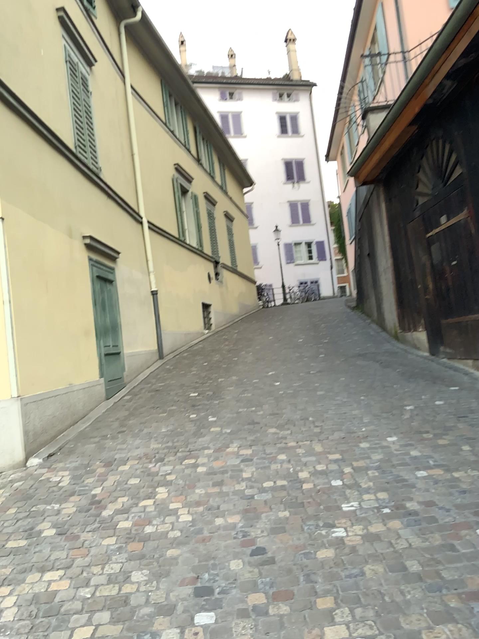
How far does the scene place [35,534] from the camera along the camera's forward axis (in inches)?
130

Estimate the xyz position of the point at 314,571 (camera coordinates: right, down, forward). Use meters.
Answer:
(0.36, 1.25, 2.62)

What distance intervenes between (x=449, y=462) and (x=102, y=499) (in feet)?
8.12

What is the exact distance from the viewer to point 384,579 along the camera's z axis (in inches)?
98.3

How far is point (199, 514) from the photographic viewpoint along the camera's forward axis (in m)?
3.38

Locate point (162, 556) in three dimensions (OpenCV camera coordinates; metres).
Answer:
(-0.43, 1.30, 2.90)

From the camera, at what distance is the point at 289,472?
3.97 meters

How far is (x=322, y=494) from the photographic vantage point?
3512mm

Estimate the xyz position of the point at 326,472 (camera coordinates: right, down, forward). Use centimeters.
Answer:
(63, 112, 389)

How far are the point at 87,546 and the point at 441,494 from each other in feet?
7.09

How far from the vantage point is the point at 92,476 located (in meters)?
4.20

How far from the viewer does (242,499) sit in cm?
355

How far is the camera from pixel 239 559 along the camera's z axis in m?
2.80

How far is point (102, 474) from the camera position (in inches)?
167
